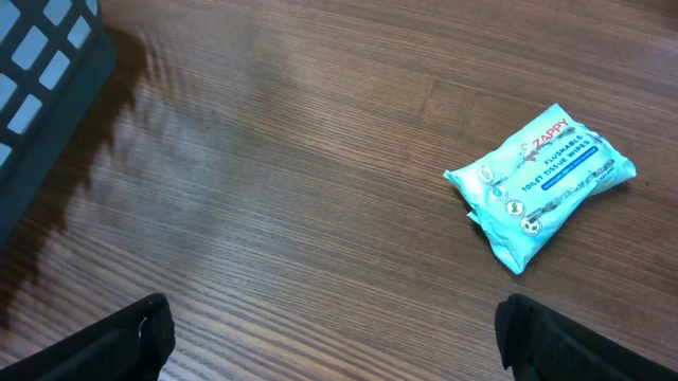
### Do we move right or left to line up with the wipes pack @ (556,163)? Reply in plain English.
The side of the gripper that the wipes pack is on is the right.

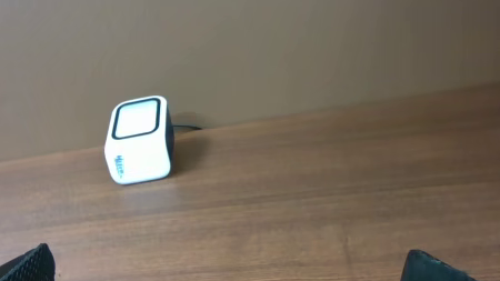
### Do we move right or left to line up with the white box-shaped scanner? Reply in plain English.
The side of the gripper that the white box-shaped scanner is on is the left.

